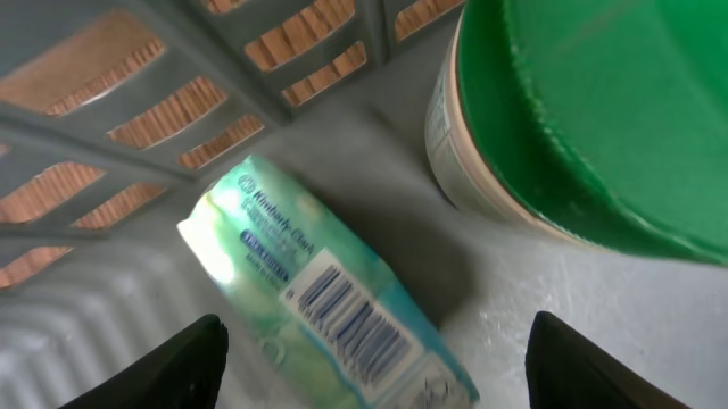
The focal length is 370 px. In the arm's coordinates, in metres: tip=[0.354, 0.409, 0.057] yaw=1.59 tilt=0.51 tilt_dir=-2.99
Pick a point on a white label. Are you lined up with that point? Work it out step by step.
White label: pixel (375, 348)
Going straight down, the gripper lands at: (361, 336)
Gap right in the image ≈ 0.004 m
Gap up in the image ≈ 0.002 m
Image right, in the arm's axes = (cos(yaw), sin(yaw)) = (cos(1.59), sin(1.59)) = (-0.019, 1.000)
Image up, in the arm's axes = (-sin(yaw), cos(yaw)) = (-1.000, -0.019)
Move = gap right × image right + gap up × image up = 0.004 × (-0.019, 1.000) + 0.002 × (-1.000, -0.019) = (-0.002, 0.004) m
Goal = tip + move = (0.354, 0.409) + (-0.002, 0.004) = (0.352, 0.413) m
Length of the move = √((-0.002)² + 0.004²) = 0.004 m
Lined up (within 0.02 m)? 0.004 < 0.02, so yes
